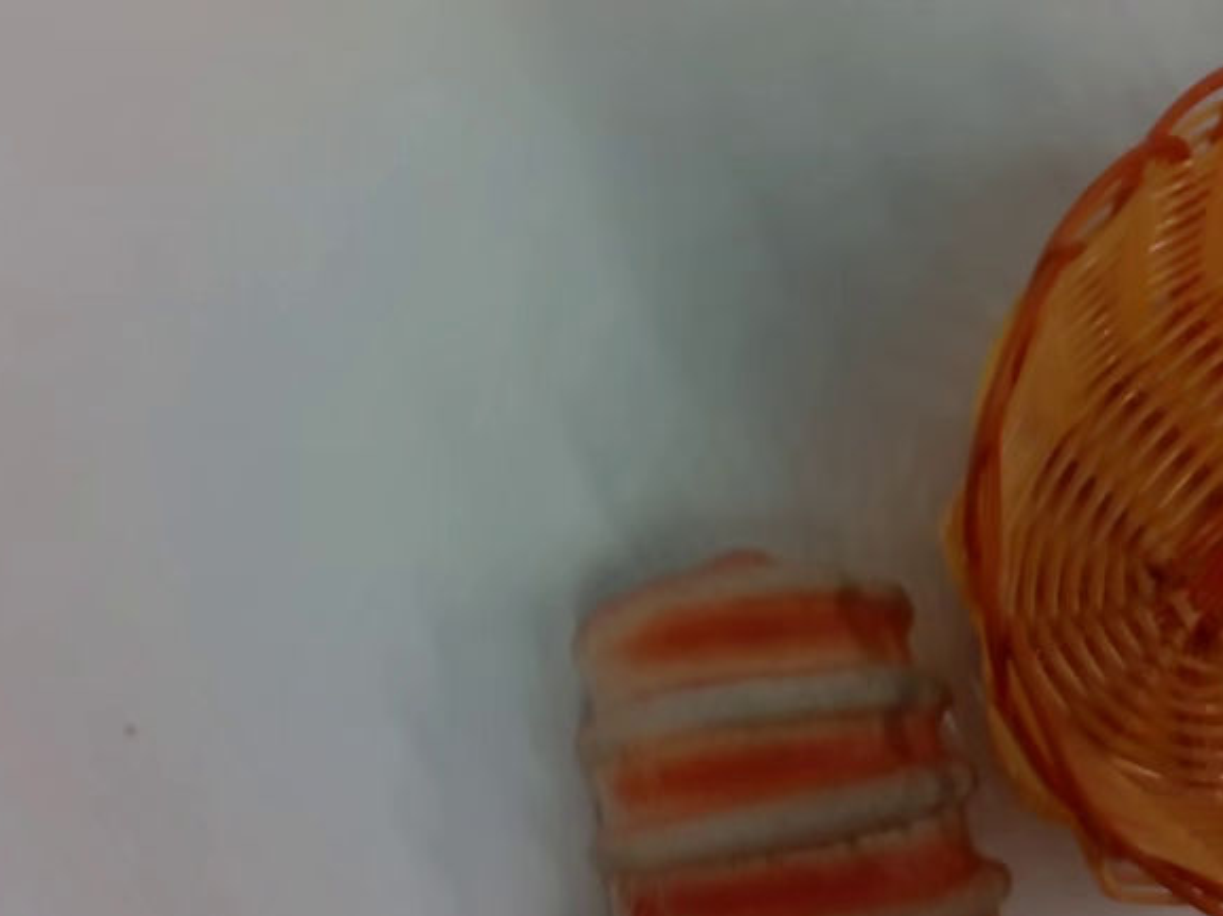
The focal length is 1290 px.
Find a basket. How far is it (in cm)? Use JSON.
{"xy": [1111, 534], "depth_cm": 22.5}
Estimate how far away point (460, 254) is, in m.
0.230
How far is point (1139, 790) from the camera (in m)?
0.209
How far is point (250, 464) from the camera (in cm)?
21.0
